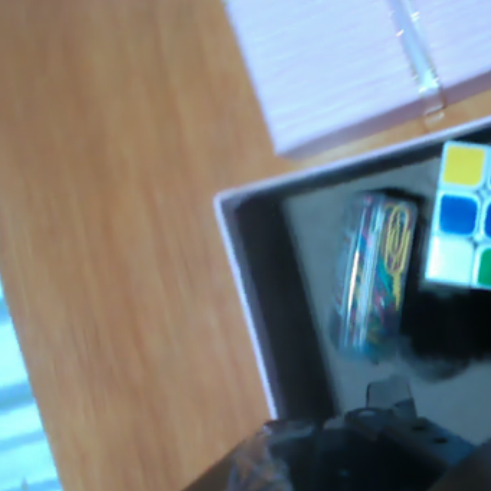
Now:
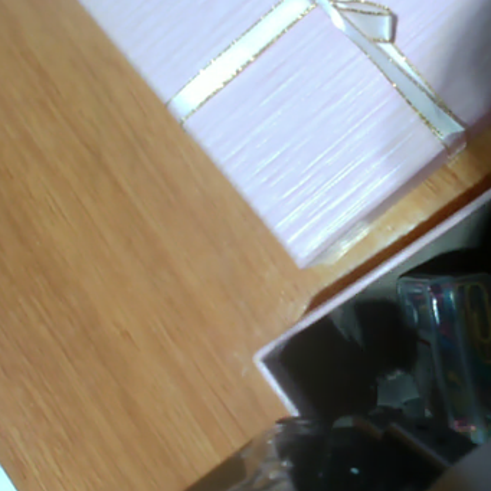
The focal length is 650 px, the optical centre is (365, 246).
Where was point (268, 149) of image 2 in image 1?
[284, 49]
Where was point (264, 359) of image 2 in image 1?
[221, 202]
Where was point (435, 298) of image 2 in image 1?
[367, 208]
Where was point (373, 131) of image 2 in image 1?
[370, 65]
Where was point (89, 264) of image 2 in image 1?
[113, 96]
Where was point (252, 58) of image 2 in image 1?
out of view
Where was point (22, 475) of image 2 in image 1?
[2, 245]
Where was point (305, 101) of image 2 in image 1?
[326, 22]
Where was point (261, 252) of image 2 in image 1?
[252, 135]
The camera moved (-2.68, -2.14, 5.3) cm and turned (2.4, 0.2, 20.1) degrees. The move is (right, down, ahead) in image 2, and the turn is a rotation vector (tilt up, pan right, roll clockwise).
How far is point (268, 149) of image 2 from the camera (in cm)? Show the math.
Same point in image 1: (284, 49)
Lens distortion: small
Corrected for the turn = (284, 49) rotated by (-2.4, -0.2, -20.1) degrees = (225, 117)
Shift in x = 225 - 268 = -43 px
Pixels from centre = 225 - 365 = -140 px
Depth = (focal length * move right - pixels from centre * move ahead) / shift = (650 * (-2.68) - (-140) * 5.3) / (-43) = (-1742 - (-742)) / (-43) = -1000 / (-43) = 23.3 cm
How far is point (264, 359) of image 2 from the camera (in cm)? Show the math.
Same point in image 1: (221, 202)
Lens distortion: small
Corrected for the turn = (221, 202) rotated by (-2.4, -0.2, -20.1) degrees = (217, 281)
Shift in y = 281 - 359 = -78 px
Pixels from centre = 281 - 246 = 35 px
Depth = (focal length * move down - pixels from centre * move ahead) / shift = (650 * (-2.14) - 35 * 5.3) / (-78) = (-1391 - 185.5) / (-78) = -1576.5 / (-78) = 20.2 cm
